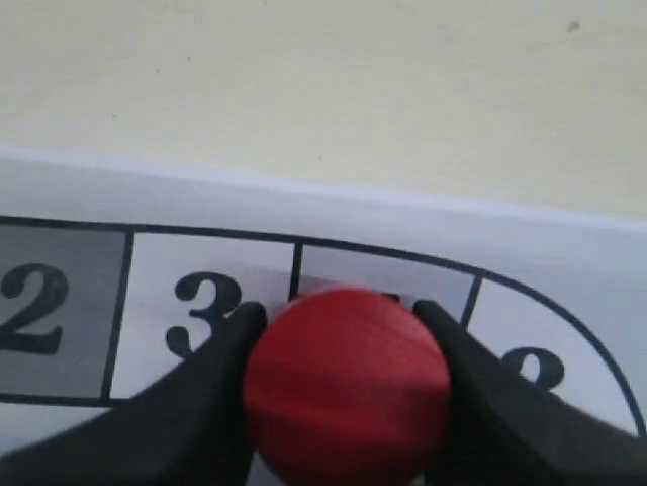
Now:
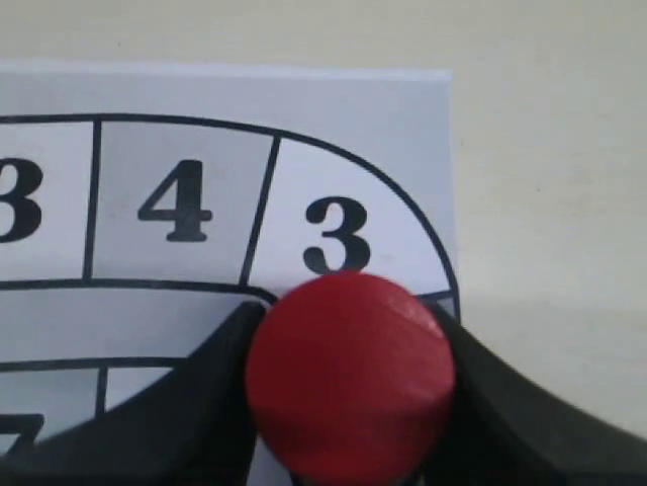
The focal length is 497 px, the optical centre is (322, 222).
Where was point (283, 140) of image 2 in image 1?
[484, 280]
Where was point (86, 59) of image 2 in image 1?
[289, 172]
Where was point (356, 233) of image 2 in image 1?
[552, 389]
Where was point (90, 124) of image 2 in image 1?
[291, 245]
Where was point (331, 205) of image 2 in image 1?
[528, 356]
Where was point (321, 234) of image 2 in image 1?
hidden
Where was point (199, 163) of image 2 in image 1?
[396, 297]
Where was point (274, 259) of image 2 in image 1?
hidden
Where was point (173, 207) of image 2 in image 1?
hidden
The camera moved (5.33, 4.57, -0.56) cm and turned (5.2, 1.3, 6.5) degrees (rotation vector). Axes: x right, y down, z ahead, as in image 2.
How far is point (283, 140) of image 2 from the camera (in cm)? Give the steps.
Match in image 1: (484, 280)
Lens distortion: small
Corrected for the turn = (484, 280) rotated by (-5.2, -1.3, -6.5) degrees = (482, 307)
Disparity in x = 482 − 283 = 199 px
Pixels from centre = 482 − 322 = 160 px
Depth = (focal length × move right − pixels from centre × move ahead) ÷ disparity = (497 × 5.33 − 160 × (-0.56)) ÷ 199 = (2649.01 − (-89.6)) ÷ 199 = 2738.61 ÷ 199 = 13.8 cm
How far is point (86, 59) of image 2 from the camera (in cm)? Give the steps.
Match in image 1: (289, 172)
Lens distortion: small
Corrected for the turn = (289, 172) rotated by (-5.2, -1.3, -6.5) degrees = (275, 222)
Disparity in x = 275 − 86 = 189 px
Pixels from centre = 275 − 322 = -47 px
Depth = (focal length × move right − pixels from centre × move ahead) ÷ disparity = (497 × 5.33 − (-47) × (-0.56)) ÷ 189 = (2649.01 − 26.32) ÷ 189 = 2622.69 ÷ 189 = 13.9 cm
